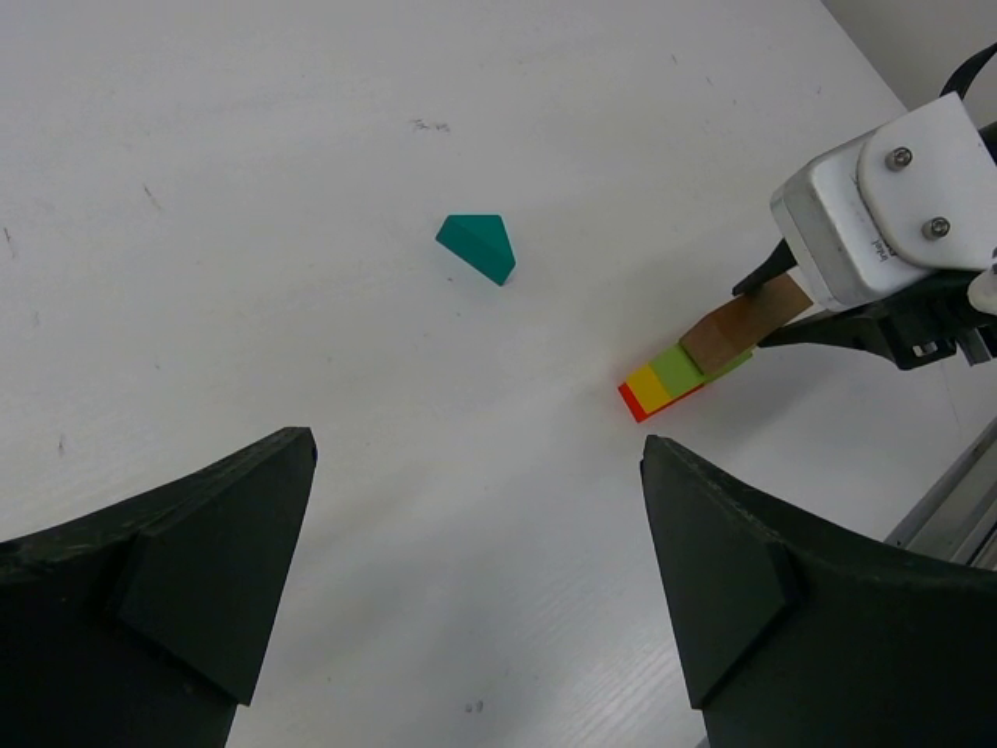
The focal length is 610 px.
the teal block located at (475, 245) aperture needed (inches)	1.3
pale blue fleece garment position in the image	Not in frame.
